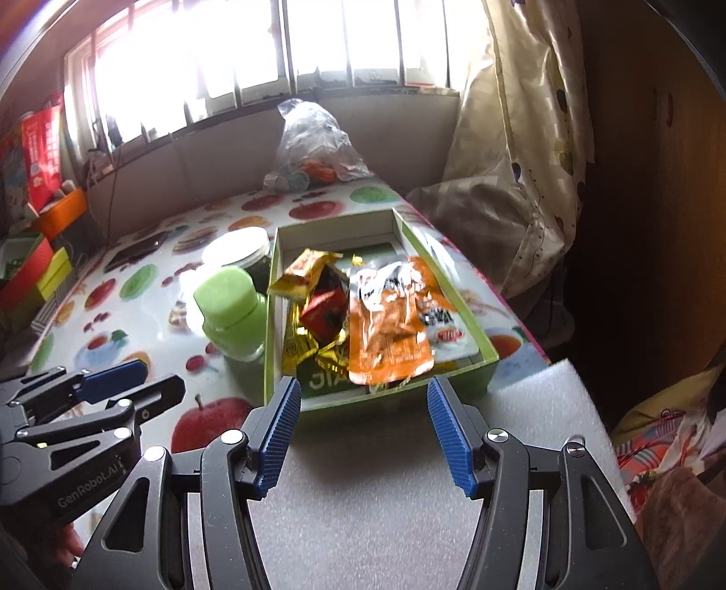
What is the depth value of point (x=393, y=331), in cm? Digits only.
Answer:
18.9
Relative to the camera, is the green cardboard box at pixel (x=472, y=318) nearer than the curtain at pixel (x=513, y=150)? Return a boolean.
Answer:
True
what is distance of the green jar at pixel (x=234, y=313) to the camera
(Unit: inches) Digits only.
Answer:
7.3
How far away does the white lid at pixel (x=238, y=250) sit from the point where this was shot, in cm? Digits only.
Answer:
24.4
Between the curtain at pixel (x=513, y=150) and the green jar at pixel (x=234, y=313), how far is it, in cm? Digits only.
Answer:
59.4
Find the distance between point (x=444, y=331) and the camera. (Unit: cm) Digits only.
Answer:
19.1
